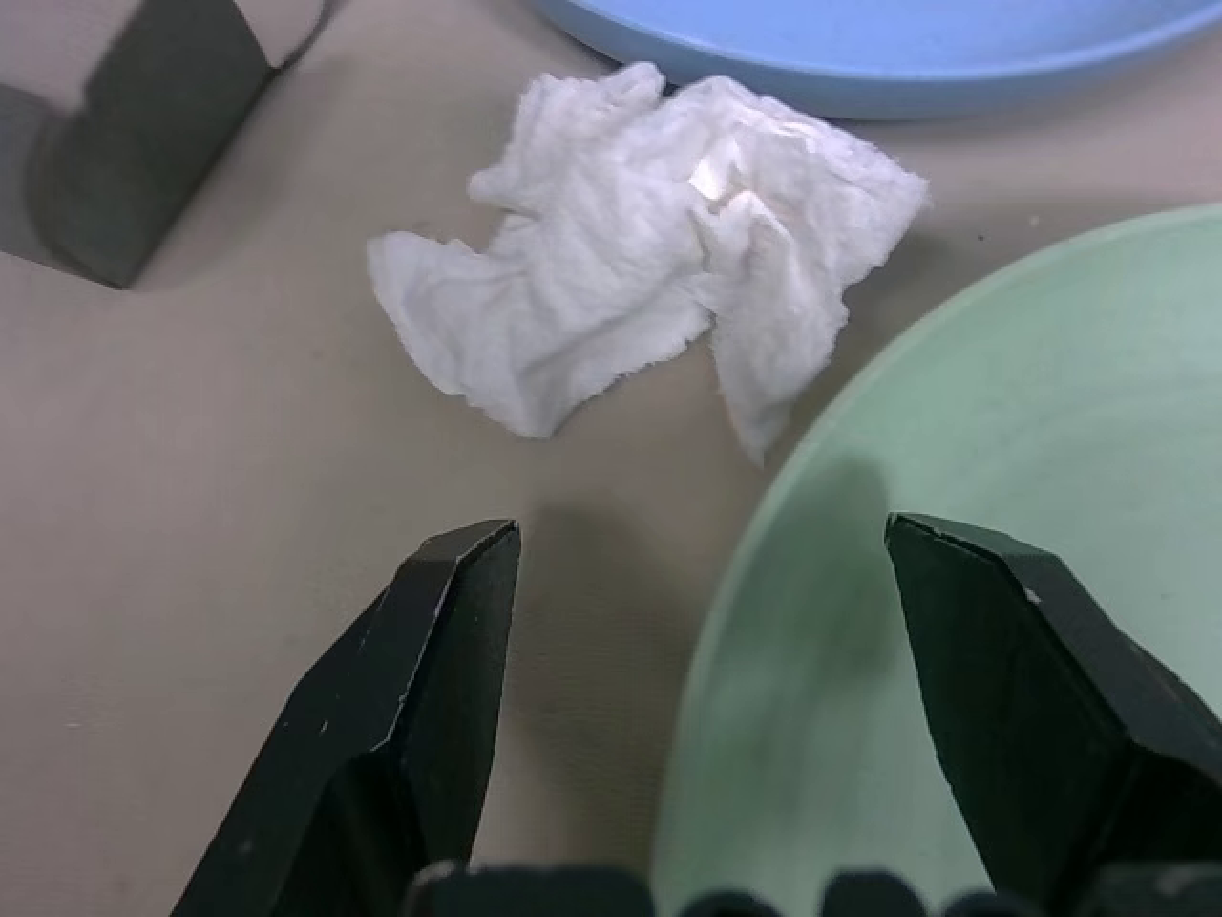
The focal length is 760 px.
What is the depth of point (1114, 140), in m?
0.133
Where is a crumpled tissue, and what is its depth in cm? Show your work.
Pixel: (642, 258)
Edges: (518, 433), (734, 82)
Span in the image = √((734 − 518)² + (433 − 82)²) = 412 px
Physical span ≈ 6.0 cm
Distance from the camera = focal length × physical span / span in the image = 760 × 6.0 / 412 = 11.1 cm
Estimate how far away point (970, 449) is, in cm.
11.3
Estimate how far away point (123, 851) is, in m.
0.102
